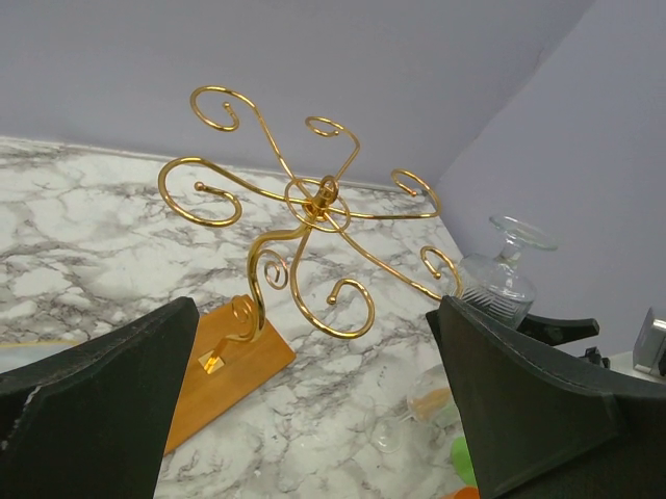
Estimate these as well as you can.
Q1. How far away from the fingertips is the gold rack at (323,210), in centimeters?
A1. 17.5

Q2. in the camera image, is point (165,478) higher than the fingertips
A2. no

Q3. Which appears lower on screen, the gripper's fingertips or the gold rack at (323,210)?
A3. the gripper's fingertips

